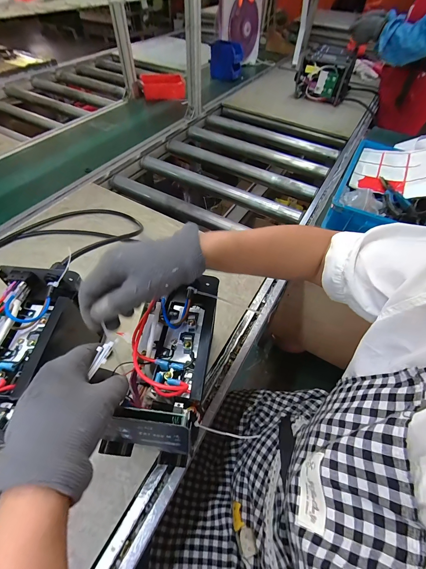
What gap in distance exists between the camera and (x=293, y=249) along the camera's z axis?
34.1 cm

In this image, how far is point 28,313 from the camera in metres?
0.340

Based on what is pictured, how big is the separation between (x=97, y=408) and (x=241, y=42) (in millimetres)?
1975

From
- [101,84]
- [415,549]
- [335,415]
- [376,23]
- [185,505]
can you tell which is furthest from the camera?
[101,84]

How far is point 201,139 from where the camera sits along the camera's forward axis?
1066 mm

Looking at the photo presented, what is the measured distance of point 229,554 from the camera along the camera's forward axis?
1.390 ft

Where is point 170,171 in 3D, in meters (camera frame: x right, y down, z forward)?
(-0.148, -0.394, 0.865)

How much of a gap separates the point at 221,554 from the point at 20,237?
77.4 centimetres

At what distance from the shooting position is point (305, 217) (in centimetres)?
72.8

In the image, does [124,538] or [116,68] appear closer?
[124,538]

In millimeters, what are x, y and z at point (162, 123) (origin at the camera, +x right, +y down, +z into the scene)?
(-237, -759, 1173)

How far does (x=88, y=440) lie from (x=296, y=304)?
0.775 meters

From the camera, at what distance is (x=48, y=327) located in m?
0.328

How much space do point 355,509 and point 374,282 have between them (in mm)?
219

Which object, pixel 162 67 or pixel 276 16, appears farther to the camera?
pixel 276 16

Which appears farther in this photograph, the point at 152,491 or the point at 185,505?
the point at 185,505

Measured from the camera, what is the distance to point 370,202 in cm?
61.3

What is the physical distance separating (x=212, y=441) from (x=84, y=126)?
115.3 centimetres

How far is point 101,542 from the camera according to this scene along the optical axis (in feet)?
1.011

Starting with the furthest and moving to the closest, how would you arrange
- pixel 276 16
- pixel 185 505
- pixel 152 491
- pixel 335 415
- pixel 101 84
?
1. pixel 276 16
2. pixel 101 84
3. pixel 185 505
4. pixel 152 491
5. pixel 335 415

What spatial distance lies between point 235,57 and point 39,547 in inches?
68.56

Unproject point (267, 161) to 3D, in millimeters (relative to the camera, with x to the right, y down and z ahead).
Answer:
(218, -488, 986)

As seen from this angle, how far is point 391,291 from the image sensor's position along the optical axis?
10.56 inches
